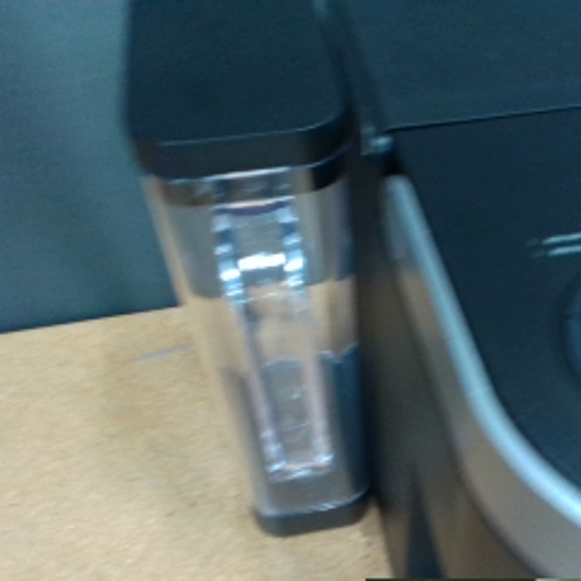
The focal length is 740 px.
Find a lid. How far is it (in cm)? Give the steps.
Location: (236, 90)
Edge pixels: (129, 89), (337, 89)
Size in pixels = 337 - 129 = 208 px
Actual size: about 7.4 cm
Distance = focal length * actual size / size in pixels = 740 * 7.4 / 208 = 26.3 cm
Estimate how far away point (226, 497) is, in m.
0.489
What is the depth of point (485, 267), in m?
0.203
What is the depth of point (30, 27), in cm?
44.9
